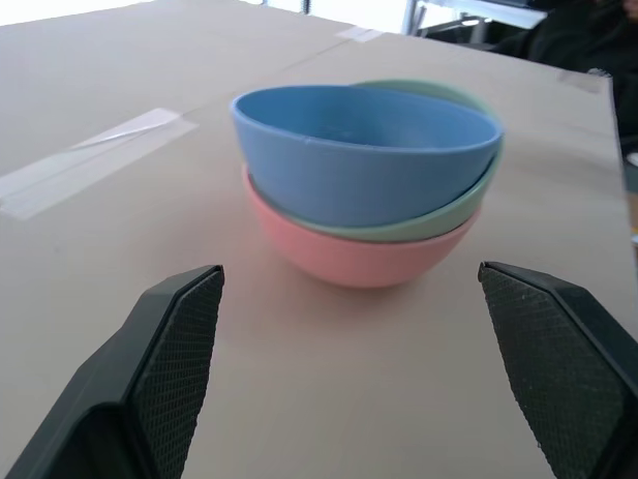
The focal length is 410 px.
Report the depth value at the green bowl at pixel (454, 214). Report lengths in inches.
Roughly 7.4 inches.
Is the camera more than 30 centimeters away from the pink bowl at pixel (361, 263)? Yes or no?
no
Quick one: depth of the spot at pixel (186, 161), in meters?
Around 0.335 meters.
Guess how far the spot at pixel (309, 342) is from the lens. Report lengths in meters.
About 0.205 meters.
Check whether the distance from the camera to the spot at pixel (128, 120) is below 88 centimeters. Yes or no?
yes
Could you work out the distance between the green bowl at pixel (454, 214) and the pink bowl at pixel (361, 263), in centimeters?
Close to 4.8 centimeters.
